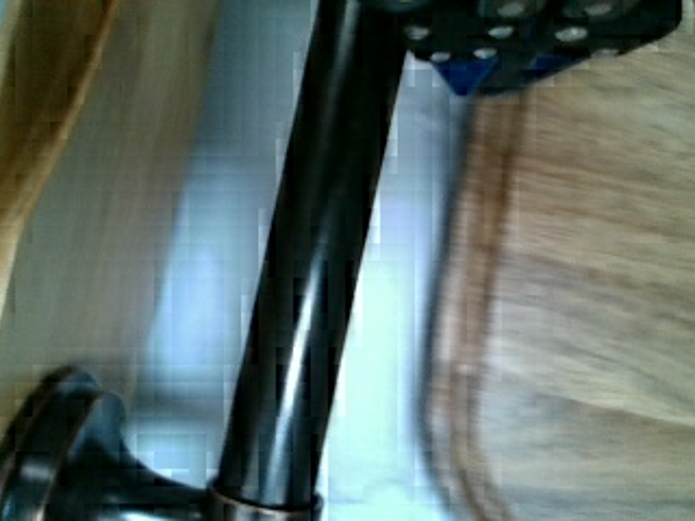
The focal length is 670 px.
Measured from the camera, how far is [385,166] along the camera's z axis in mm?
226

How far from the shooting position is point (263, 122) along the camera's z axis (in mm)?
228

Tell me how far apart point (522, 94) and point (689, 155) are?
0.185ft

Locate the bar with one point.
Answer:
[311,283]

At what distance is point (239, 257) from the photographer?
8.93 inches

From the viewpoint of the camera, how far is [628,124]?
0.216 meters

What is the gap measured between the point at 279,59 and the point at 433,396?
12.4 cm

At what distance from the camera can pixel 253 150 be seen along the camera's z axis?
22.8 cm

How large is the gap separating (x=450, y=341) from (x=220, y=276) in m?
0.080

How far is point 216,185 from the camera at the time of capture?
0.746 feet

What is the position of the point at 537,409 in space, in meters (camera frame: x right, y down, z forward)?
(0.060, 0.047, 0.212)

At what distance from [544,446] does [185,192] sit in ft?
0.468

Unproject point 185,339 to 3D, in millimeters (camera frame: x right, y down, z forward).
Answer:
(-54, 27, 225)

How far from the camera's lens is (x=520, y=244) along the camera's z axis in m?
0.215

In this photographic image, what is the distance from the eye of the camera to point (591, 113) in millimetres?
217
